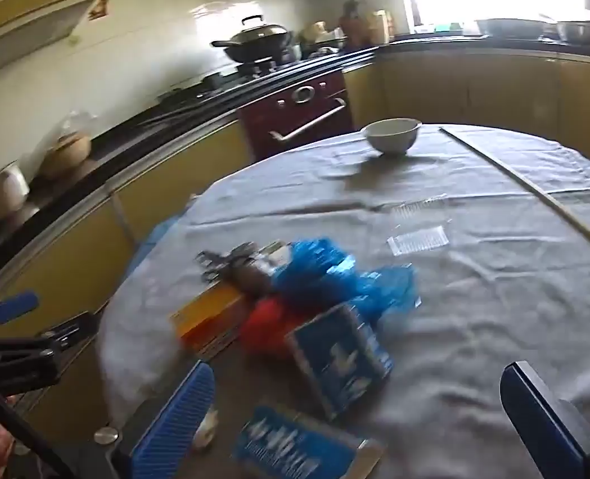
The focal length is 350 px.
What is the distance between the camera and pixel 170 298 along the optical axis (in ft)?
1.60

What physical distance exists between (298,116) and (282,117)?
0.285 feet

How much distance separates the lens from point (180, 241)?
65.9 centimetres

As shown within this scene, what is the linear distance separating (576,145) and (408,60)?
1.02 meters

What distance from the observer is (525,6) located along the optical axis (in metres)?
1.34

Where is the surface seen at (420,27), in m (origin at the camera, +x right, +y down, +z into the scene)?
(0.731, -1.366, 1.792)

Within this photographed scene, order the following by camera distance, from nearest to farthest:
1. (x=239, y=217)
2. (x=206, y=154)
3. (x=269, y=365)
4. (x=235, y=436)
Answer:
(x=235, y=436), (x=269, y=365), (x=239, y=217), (x=206, y=154)

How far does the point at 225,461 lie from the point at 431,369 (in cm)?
20.5

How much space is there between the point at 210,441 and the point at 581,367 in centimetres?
35.4

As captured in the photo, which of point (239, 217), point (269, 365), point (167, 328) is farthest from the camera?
point (239, 217)

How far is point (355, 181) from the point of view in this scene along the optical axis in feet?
2.21

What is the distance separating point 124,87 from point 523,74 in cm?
165.0

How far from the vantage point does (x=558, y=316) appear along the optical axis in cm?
28.8

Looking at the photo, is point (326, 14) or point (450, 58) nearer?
point (450, 58)

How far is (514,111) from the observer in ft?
3.98

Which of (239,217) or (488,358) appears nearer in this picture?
(488,358)

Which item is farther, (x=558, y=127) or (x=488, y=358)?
(x=558, y=127)

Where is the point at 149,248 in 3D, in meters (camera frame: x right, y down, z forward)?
(-0.300, 0.015, 0.665)

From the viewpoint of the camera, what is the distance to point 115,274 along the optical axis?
71.1cm

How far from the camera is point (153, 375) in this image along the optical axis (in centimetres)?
35.6

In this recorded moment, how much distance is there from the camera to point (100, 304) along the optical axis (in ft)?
2.24

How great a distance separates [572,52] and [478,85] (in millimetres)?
513

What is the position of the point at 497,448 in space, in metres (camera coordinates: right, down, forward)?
(0.149, 0.161, 0.194)
